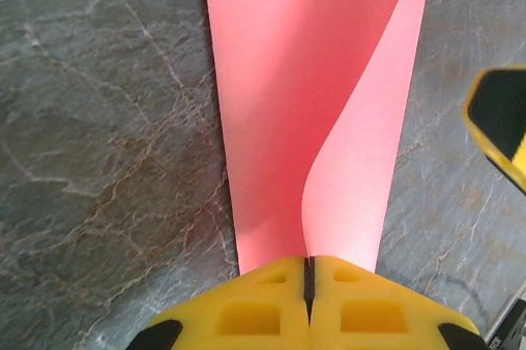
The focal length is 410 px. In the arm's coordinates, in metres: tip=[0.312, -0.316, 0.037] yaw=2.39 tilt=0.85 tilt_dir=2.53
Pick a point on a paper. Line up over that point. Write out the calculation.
Paper: pixel (316, 27)
Spot straight below the gripper: (245, 239)
Error right in the image ≈ 0.024 m
Error up in the image ≈ 0.053 m
Image right, in the arm's axes = (cos(yaw), sin(yaw)) = (cos(2.39), sin(2.39)) = (-0.731, 0.683)
Image up, in the arm's axes = (-sin(yaw), cos(yaw)) = (-0.683, -0.731)
Move = error right * image right + error up * image up = 0.024 * (-0.731, 0.683) + 0.053 * (-0.683, -0.731) = (-0.054, -0.022) m
Target = tip + move = (0.312, -0.316) + (-0.054, -0.022) = (0.258, -0.338) m
Distance to move = sqrt((-0.054)^2 + (-0.022)^2) = 0.058 m
Lined up before the move (within 0.02 m)? 0.058 >= 0.02, so no
